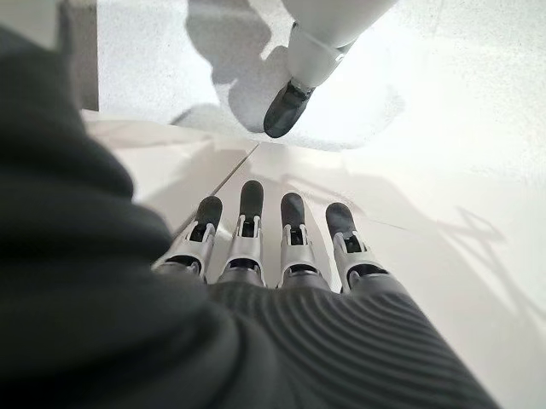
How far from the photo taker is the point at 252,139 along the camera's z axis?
547 mm

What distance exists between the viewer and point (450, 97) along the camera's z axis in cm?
49.1

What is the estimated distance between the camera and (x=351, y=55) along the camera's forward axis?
0.496 metres

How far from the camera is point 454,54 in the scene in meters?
0.469

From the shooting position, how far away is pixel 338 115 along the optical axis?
0.533 m

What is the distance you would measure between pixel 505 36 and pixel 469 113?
14.4 cm

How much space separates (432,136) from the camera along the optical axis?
1.700 feet

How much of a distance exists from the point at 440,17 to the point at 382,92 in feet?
0.501

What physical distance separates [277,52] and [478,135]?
43.3 cm

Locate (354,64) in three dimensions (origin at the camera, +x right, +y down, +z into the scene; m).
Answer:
(0.204, -0.281, 0.499)

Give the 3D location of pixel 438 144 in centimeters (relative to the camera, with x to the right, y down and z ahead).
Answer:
(38.5, -12.9, 52.1)

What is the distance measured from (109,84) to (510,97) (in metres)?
0.813

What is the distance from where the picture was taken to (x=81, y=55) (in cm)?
55.2

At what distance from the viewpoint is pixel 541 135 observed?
0.484m

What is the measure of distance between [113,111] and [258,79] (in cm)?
33.5

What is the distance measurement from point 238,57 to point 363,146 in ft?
1.045

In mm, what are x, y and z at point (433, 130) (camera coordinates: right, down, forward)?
(372, -155, 515)

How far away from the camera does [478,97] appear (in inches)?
19.05
